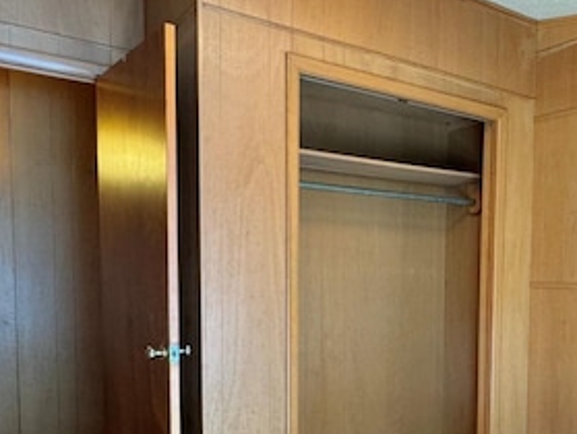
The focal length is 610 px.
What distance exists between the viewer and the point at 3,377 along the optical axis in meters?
3.88

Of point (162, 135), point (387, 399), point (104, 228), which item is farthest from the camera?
point (387, 399)

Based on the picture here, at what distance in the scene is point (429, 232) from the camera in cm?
400

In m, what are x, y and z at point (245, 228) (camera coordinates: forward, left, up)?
(2.55, 0.16, -0.06)

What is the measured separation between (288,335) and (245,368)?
23cm

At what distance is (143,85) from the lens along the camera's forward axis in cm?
249

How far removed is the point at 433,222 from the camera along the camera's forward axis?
4014 mm

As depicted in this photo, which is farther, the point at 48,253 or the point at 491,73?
the point at 48,253

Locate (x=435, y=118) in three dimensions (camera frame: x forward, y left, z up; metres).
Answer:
(3.98, -0.97, 0.62)

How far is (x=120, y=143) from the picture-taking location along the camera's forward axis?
2.70 metres

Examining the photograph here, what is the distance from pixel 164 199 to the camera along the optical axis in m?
2.31

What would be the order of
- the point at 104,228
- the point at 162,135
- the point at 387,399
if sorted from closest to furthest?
the point at 162,135 → the point at 104,228 → the point at 387,399

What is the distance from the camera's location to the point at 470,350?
3.79 meters

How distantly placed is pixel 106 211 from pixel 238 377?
956 mm

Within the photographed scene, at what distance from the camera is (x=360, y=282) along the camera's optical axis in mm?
3732

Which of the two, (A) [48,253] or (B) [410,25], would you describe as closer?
(B) [410,25]

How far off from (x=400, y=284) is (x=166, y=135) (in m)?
2.05

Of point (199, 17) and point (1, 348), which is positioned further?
point (1, 348)

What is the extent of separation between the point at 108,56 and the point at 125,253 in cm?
90

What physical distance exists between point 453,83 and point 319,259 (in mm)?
1235

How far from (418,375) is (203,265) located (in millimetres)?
2031

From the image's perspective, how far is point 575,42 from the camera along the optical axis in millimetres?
3255

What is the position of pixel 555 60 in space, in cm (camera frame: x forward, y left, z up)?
(335, -150, 86)
